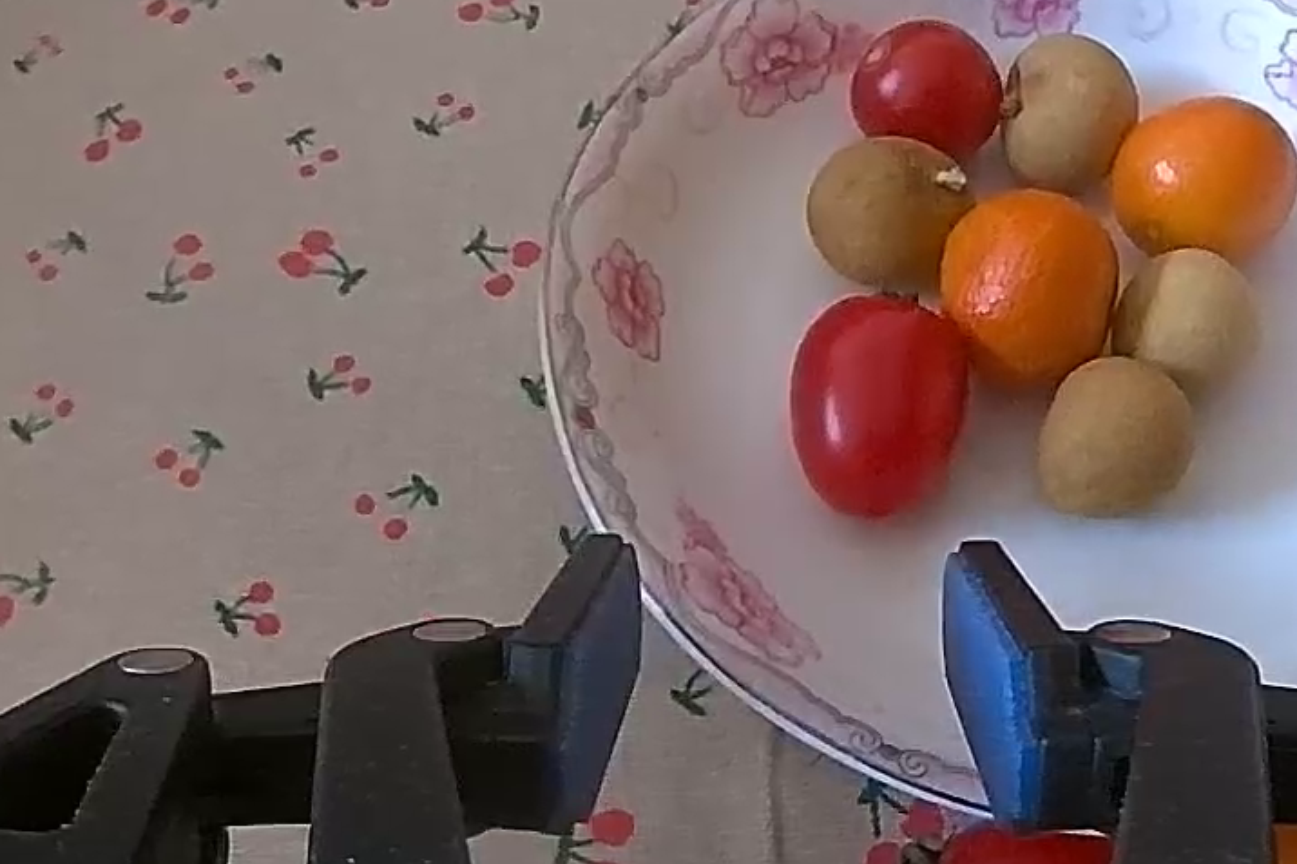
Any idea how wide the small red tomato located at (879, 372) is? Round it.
3 centimetres

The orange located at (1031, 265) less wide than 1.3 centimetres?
no

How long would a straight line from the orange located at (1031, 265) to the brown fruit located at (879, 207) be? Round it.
3 centimetres

